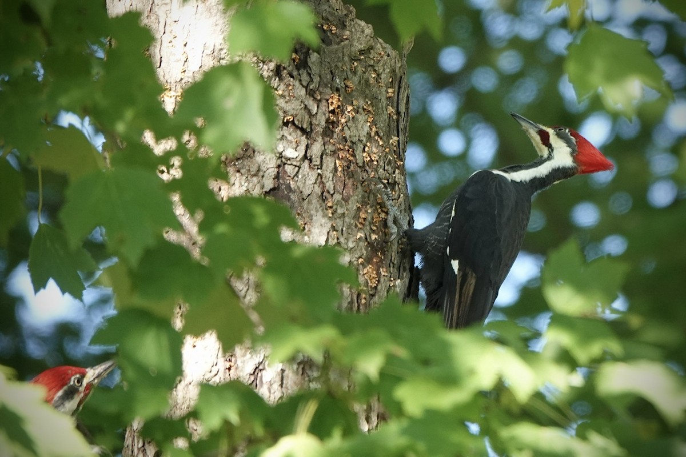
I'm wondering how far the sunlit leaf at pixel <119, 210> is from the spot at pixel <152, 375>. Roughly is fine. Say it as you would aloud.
Fifteen centimetres

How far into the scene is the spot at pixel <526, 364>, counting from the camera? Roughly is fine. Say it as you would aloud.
Ninety-nine centimetres

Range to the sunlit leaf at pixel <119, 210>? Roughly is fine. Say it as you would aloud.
Ninety-nine centimetres

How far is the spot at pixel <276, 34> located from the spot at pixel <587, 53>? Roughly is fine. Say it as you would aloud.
Twenty-nine centimetres

